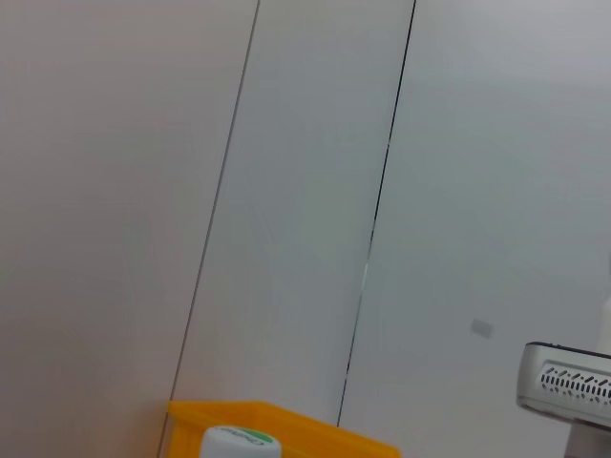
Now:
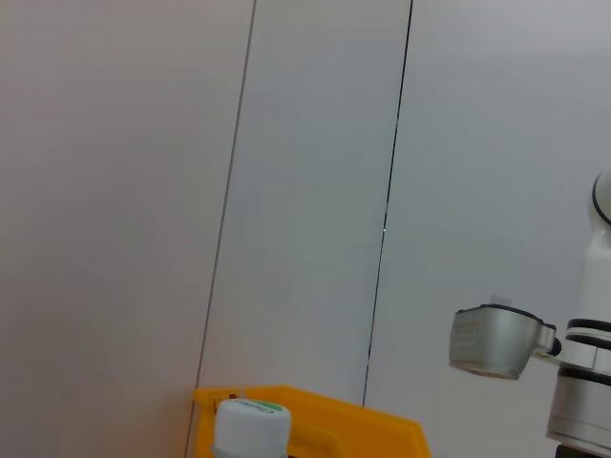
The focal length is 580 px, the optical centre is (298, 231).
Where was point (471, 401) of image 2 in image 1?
[450, 422]
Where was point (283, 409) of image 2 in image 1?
[273, 441]
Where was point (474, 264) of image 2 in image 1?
[460, 283]
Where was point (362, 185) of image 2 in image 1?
[352, 196]
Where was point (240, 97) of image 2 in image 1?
[234, 99]
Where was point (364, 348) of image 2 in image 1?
[344, 362]
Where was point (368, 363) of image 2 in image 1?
[346, 376]
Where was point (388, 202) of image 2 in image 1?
[376, 215]
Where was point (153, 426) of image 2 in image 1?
[123, 437]
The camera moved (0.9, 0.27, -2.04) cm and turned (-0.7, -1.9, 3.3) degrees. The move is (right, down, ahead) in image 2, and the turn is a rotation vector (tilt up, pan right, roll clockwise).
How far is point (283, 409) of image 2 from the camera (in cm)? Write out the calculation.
In image 1: (273, 441)
Lens distortion: small
With the camera's turn undone = (273, 441) rotated by (0.7, 1.9, -3.3) degrees = (304, 433)
Disparity in y = 433 − 409 = 24 px
Pixels from centre = 433 − 231 = 202 px
Depth = (focal length × move down − pixels from centre × move ahead) ÷ disparity = (580 × 0.27 − 202 × (-2.04)) ÷ 24 = (156.6 − (-412.08)) ÷ 24 = 568.68 ÷ 24 = 23.7 cm
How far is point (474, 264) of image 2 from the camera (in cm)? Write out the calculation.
In image 1: (460, 283)
Lens distortion: small
With the camera's turn undone = (460, 283) rotated by (0.7, 1.9, -3.3) degrees = (483, 266)
Disparity in x = 483 − 474 = 9 px, too small to triangulate
Estimated depth ≈ 90.0 cm
